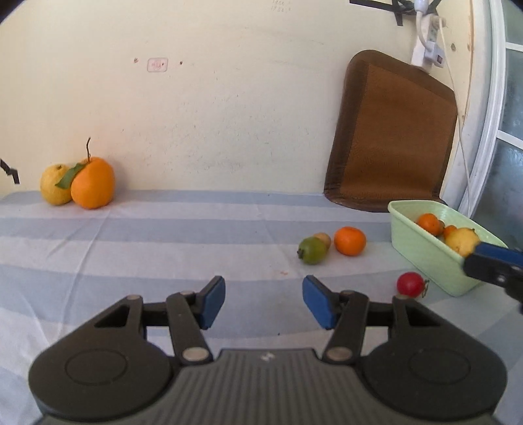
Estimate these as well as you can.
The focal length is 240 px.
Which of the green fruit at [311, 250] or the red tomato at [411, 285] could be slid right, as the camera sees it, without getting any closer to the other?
The red tomato
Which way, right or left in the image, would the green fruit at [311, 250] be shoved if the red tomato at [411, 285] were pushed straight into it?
Left
